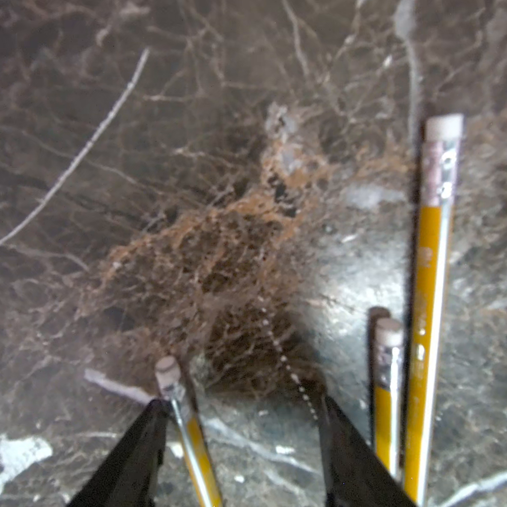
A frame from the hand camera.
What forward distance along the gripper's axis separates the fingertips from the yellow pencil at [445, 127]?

Roughly 0.8 cm.

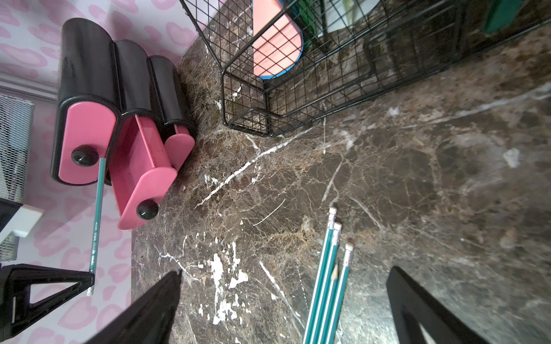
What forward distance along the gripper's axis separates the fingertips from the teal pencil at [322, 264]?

Roughly 7.4 cm.

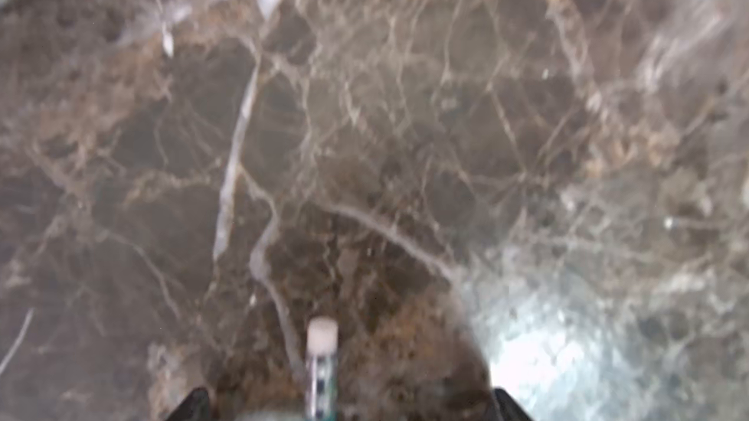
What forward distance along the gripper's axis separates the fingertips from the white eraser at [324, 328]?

Roughly 0.8 cm.

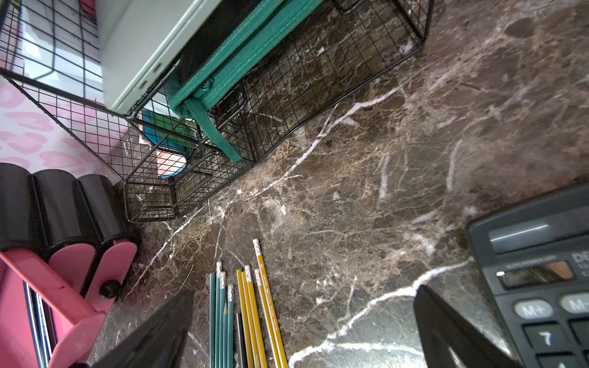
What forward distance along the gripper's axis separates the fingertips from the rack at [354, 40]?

Roughly 21.2 cm.

